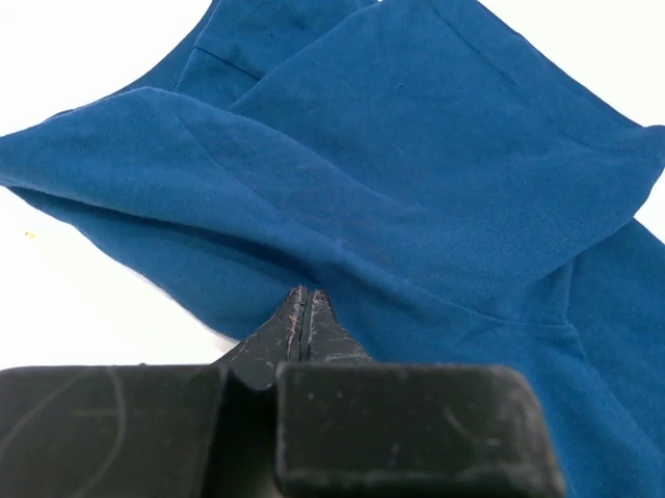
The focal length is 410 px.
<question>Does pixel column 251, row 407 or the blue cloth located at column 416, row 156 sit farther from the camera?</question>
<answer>blue cloth located at column 416, row 156</answer>
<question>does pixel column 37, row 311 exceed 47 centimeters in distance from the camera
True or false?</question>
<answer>False.</answer>
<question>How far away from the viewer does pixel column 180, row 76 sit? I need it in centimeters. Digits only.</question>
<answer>22.3</answer>
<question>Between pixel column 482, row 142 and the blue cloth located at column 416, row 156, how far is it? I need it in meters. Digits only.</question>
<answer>0.034</answer>
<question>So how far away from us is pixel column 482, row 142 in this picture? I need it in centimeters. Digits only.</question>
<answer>20.3</answer>
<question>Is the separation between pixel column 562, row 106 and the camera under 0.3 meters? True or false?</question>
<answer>True.</answer>
